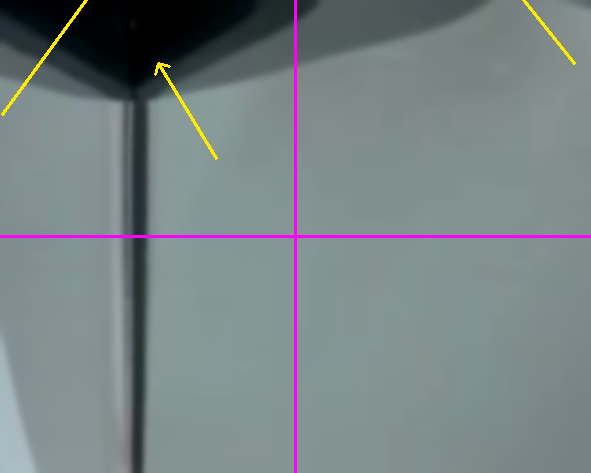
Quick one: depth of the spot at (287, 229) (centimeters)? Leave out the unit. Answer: 41.3
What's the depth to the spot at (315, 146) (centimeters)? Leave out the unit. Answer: 38.7
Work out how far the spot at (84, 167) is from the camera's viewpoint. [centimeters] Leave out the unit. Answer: 33.1
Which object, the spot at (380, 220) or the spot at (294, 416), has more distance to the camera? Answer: spot at (294, 416)
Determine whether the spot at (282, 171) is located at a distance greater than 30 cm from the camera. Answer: yes
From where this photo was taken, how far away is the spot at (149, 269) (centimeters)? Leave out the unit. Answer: 45.2
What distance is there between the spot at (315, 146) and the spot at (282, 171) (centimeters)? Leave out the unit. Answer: 4.4
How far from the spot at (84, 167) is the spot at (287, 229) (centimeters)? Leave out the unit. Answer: 24.1
